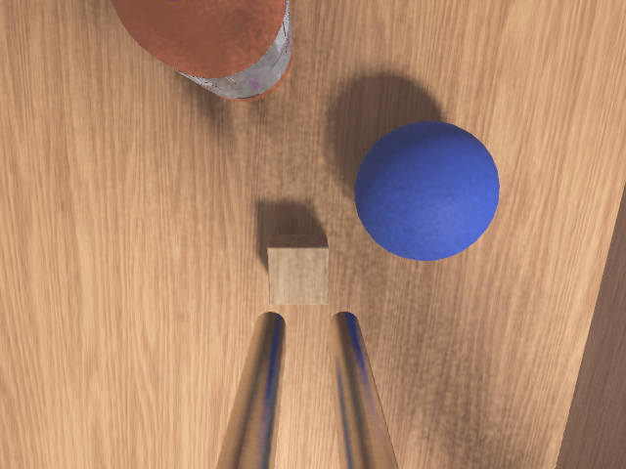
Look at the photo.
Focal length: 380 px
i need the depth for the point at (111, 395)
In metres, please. Looks like 0.245m.
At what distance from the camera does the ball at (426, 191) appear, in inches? 6.0in from the camera.
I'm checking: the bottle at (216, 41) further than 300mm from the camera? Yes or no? no
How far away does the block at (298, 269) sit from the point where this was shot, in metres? Close to 0.196m.
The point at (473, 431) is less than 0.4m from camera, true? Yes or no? yes
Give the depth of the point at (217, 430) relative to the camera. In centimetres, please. I'd say 25.2cm.
